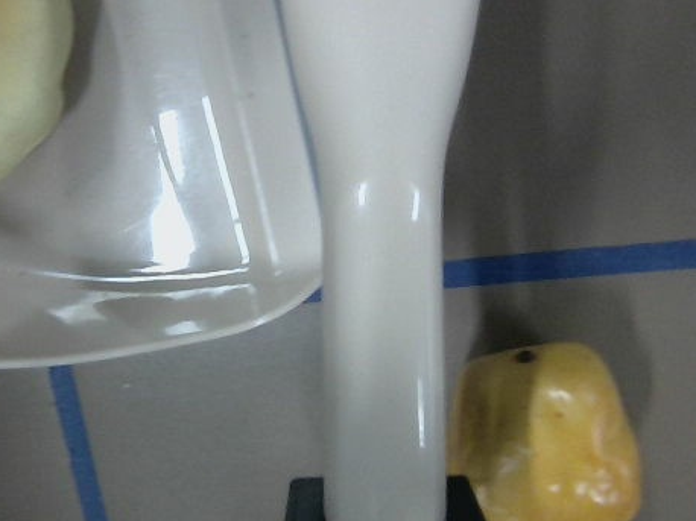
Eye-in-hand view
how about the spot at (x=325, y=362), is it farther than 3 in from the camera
yes
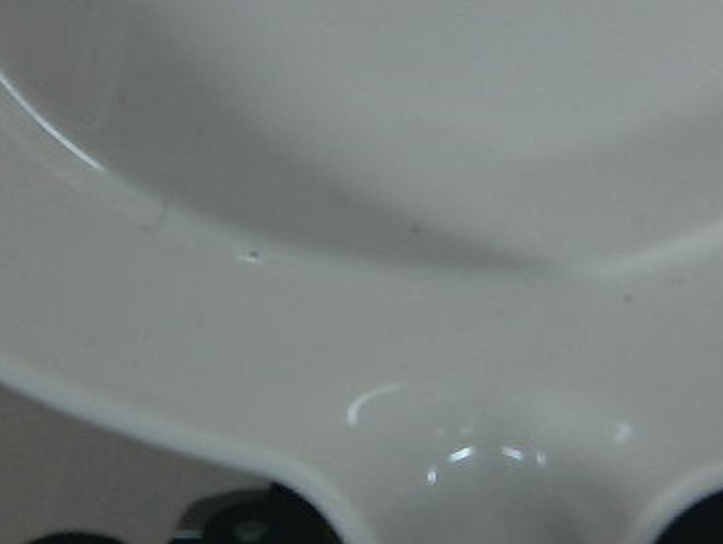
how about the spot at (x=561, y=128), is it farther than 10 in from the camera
no
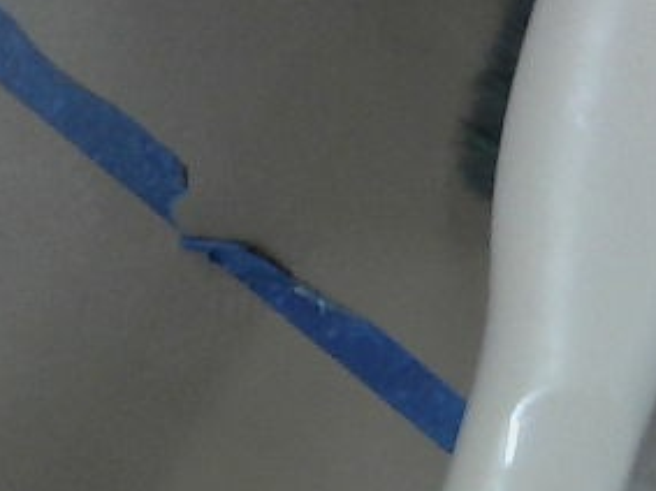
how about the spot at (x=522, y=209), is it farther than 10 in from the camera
no
